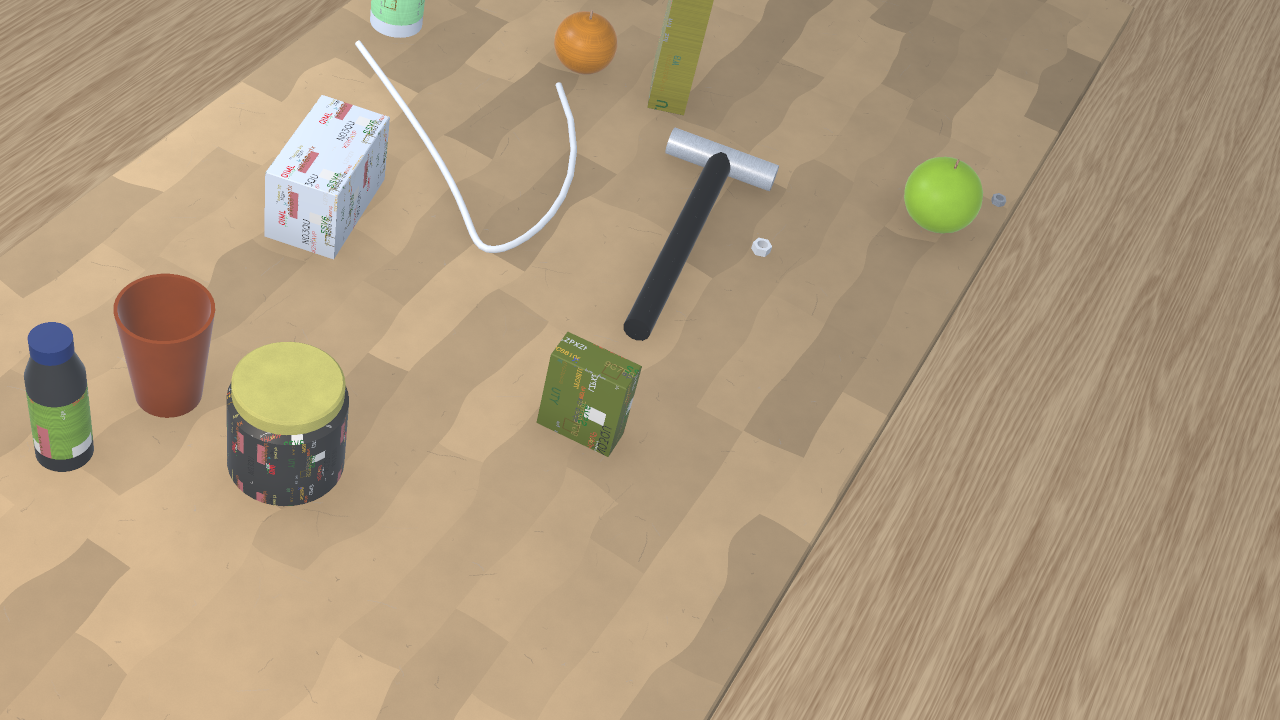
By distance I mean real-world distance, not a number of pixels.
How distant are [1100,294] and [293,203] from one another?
5.056ft

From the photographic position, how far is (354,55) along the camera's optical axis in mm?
1580

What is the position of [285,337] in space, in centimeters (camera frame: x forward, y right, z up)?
(131.1, -29.5, 1.9)

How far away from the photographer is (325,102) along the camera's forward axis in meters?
1.406

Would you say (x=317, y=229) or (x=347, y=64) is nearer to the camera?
(x=317, y=229)

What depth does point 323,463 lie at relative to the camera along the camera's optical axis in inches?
46.13

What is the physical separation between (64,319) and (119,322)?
14.5 cm

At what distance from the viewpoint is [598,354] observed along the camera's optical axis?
1246mm

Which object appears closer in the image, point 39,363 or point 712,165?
point 39,363

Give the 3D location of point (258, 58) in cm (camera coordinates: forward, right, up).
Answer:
(250.7, -60.7, 48.0)

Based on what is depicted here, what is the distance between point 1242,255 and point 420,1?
162.0 centimetres

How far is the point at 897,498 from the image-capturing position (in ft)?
6.984

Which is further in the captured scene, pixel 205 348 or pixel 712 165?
pixel 712 165

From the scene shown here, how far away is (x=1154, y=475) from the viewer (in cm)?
224.8

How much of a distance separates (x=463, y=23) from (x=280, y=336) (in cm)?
48.9

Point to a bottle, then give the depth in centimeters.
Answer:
[58,399], 112.2 centimeters

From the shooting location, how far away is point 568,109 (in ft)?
5.167

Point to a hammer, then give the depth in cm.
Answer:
(692, 218), 146.9 cm

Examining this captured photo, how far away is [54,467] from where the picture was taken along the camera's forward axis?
3.858 feet
